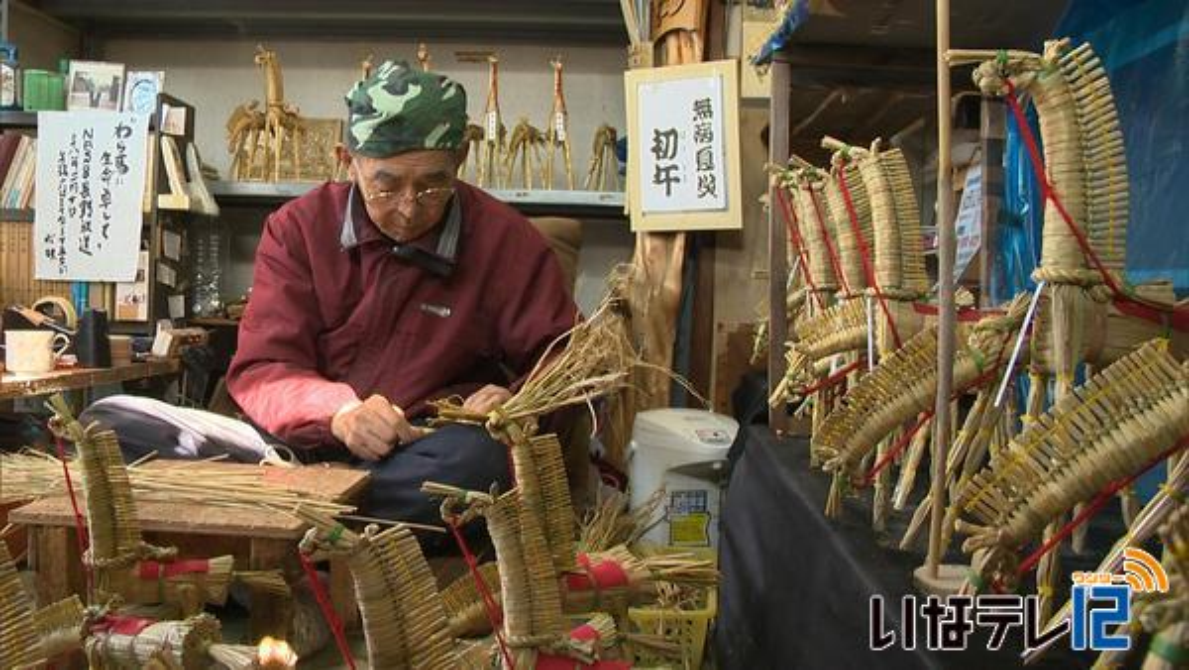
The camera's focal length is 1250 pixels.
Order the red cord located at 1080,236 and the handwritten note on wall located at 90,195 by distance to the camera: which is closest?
the red cord
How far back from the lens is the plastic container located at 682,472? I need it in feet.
approx. 6.1 ft
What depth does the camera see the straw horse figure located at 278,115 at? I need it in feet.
approx. 7.8 ft
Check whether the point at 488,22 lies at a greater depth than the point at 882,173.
yes
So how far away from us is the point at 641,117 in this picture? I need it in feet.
approx. 7.2 ft
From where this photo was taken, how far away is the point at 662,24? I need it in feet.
approx. 7.3 ft
